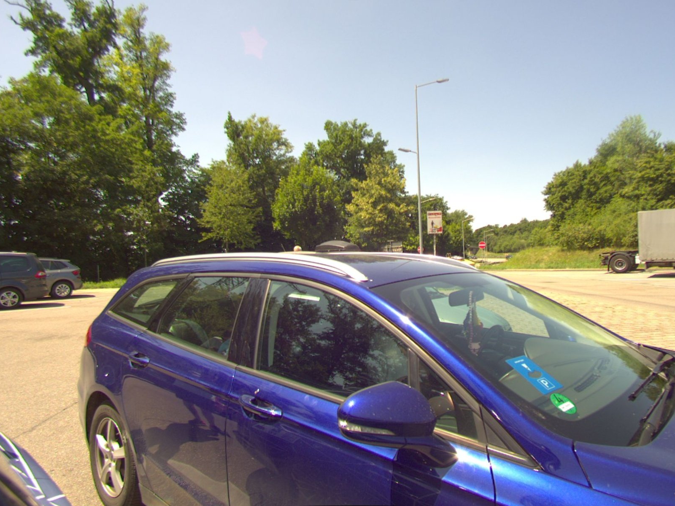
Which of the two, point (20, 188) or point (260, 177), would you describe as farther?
point (260, 177)

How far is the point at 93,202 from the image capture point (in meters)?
28.7

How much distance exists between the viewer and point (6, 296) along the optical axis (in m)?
13.2

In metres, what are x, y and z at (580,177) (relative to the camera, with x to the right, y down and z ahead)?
(26.52, -8.01, 44.75)

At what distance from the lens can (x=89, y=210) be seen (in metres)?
26.9

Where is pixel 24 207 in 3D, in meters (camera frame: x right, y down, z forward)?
(-18.36, -2.58, 25.58)

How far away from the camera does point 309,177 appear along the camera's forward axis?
3724 cm

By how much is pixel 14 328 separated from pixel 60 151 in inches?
1033

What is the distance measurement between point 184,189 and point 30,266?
2667 cm

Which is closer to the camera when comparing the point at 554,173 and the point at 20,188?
the point at 20,188

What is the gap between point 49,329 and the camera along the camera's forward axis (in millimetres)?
9364

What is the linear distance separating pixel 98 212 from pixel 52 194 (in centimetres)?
354

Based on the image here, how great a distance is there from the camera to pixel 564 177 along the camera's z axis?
50.7 m

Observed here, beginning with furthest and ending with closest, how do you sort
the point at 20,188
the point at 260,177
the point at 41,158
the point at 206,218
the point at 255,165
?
the point at 255,165 → the point at 260,177 → the point at 206,218 → the point at 41,158 → the point at 20,188

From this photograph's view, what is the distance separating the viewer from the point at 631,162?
41770 mm

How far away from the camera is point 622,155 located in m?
47.9

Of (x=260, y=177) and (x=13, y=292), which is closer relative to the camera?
(x=13, y=292)

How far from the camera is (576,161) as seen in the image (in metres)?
46.7

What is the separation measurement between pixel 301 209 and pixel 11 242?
1862 cm

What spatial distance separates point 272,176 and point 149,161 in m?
20.8

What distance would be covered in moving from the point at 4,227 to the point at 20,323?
819 inches

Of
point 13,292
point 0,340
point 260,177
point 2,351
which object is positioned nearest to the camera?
point 2,351

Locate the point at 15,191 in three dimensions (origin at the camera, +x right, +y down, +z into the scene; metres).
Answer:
(-17.16, -3.19, 23.28)
